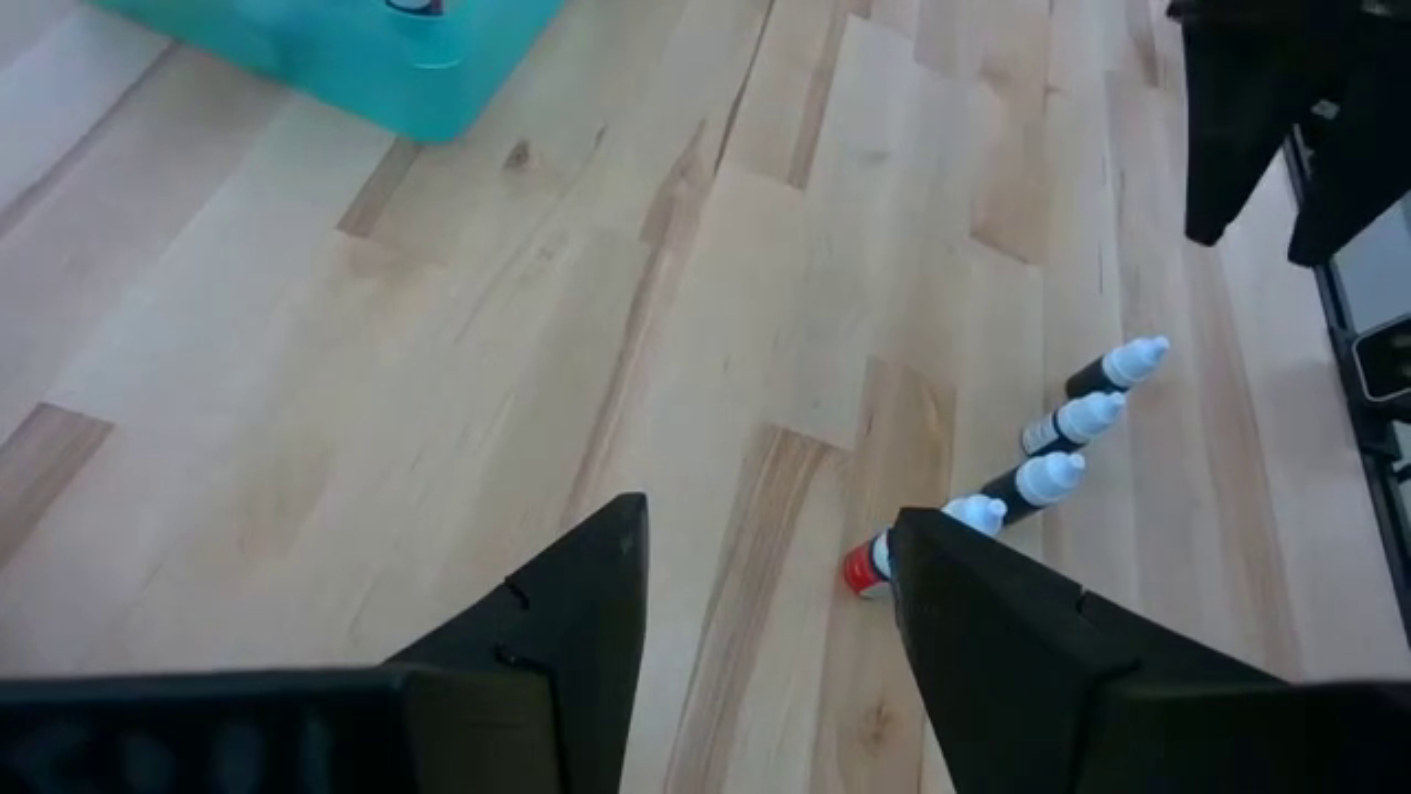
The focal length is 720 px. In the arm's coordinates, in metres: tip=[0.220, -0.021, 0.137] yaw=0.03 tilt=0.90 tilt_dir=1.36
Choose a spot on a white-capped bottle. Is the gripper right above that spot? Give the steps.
White-capped bottle: pixel (1030, 486)
Where the gripper would land: (620, 675)
Error right in the picture ≈ 0.143 m
Error up in the picture ≈ 0.067 m
Picture right, in the arm's axes = (cos(yaw), sin(yaw)) = (cos(0.03), sin(0.03)) = (1.000, 0.030)
Picture up, in the arm's axes = (-sin(yaw), cos(yaw)) = (-0.030, 1.000)
Move = error right × picture right + error up × picture up = 0.143 × (1.000, 0.030) + 0.067 × (-0.030, 1.000) = (0.141, 0.071) m
New position = tip + move = (0.220, -0.021) + (0.141, 0.071) = (0.361, 0.050) m
Distance to move = √(0.141² + 0.071²) = 0.158 m
Lined up (within 0.02 m)? 0.158 ≥ 0.02, so no
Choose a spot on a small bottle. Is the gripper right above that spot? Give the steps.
Small bottle: pixel (1065, 431)
Where the gripper would land: (620, 675)
Error right in the picture ≈ 0.170 m
Error up in the picture ≈ 0.096 m
Picture right, in the arm's axes = (cos(yaw), sin(yaw)) = (cos(0.03), sin(0.03)) = (1.000, 0.030)
Picture up, in the arm's axes = (-sin(yaw), cos(yaw)) = (-0.030, 1.000)
Move = error right × picture right + error up × picture up = 0.170 × (1.000, 0.030) + 0.096 × (-0.030, 1.000) = (0.167, 0.101) m
New position = tip + move = (0.220, -0.021) + (0.167, 0.101) = (0.387, 0.080) m
Distance to move = √(0.167² + 0.101²) = 0.195 m
Lined up (within 0.02 m)? 0.195 ≥ 0.02, so no
